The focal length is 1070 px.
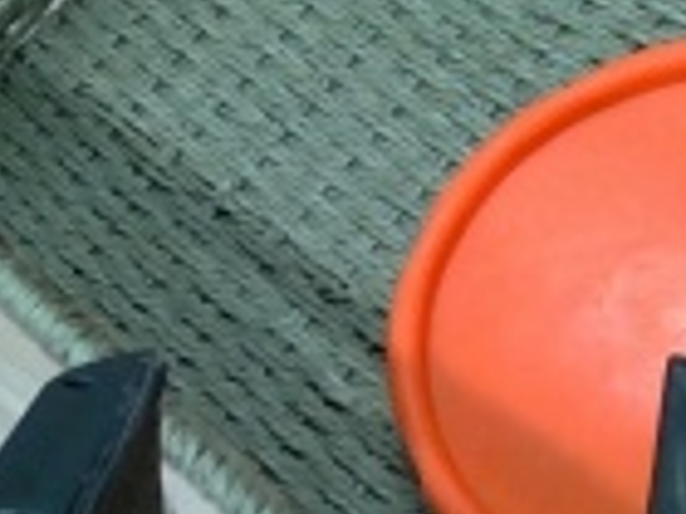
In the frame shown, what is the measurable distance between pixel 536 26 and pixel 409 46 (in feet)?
0.126

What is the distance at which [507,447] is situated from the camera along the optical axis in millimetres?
247

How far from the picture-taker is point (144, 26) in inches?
14.90

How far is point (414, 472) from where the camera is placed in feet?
0.870

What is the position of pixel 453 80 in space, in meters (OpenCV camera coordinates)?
(0.032, -0.051, 0.320)

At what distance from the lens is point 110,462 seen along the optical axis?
0.080 meters

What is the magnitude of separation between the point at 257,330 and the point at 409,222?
0.172ft

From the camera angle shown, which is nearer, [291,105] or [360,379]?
[360,379]

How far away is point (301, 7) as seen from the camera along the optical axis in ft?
1.165

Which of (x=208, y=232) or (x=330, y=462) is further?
(x=208, y=232)

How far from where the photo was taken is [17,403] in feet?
1.053

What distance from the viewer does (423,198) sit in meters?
0.305

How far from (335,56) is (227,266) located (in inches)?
3.05

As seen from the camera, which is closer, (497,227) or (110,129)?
(497,227)

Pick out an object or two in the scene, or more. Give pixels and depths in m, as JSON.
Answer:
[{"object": "basket", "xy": [2, 36], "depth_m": 0.381}]

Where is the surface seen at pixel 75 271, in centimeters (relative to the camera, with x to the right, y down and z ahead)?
(-8.5, 0.5, 33.5)

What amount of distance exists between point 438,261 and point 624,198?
48mm

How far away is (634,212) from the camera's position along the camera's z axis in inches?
10.49
